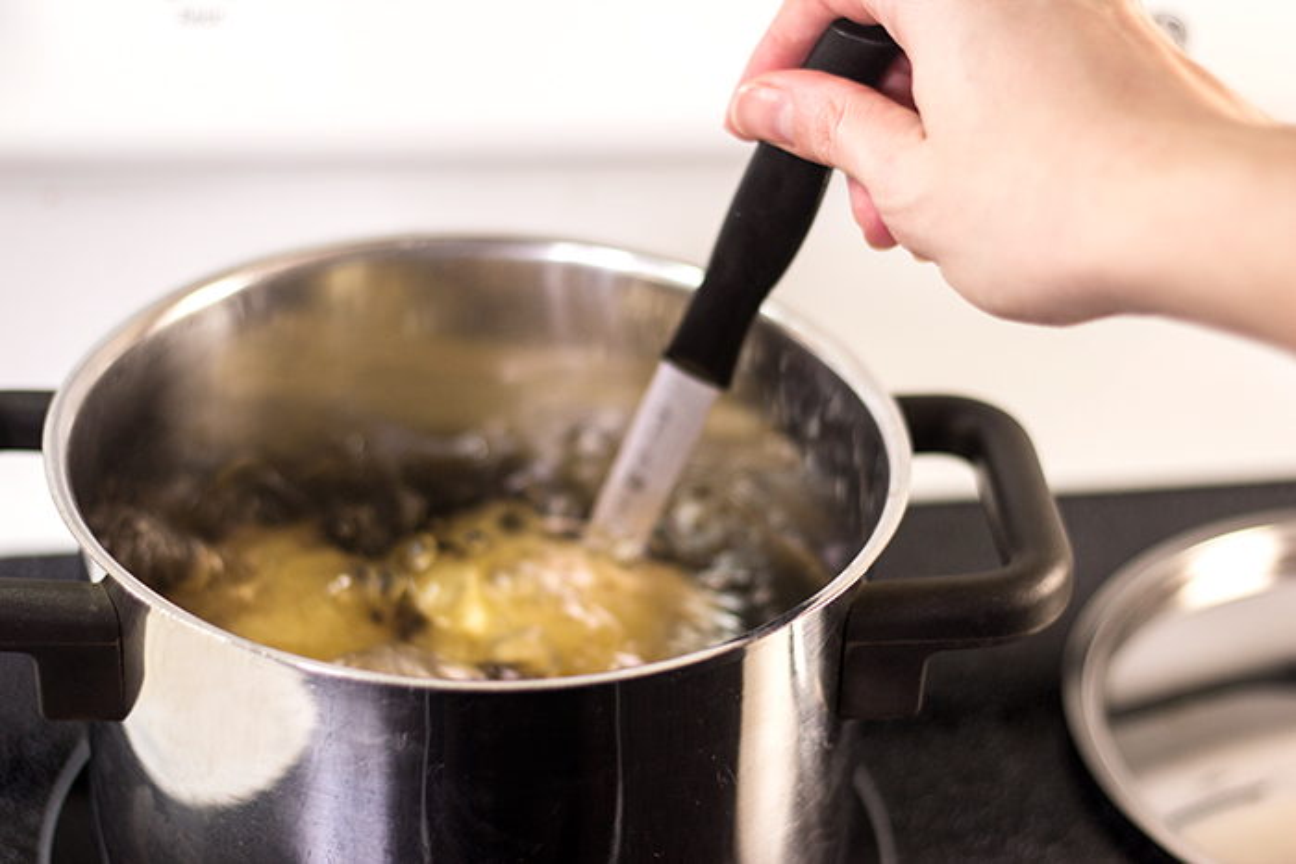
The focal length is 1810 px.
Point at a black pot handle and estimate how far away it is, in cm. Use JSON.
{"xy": [969, 596], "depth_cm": 41.3}
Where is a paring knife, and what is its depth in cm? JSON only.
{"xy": [726, 308], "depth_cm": 47.0}
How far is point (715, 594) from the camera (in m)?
0.54
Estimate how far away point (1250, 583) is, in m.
0.59
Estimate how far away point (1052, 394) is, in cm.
63.7
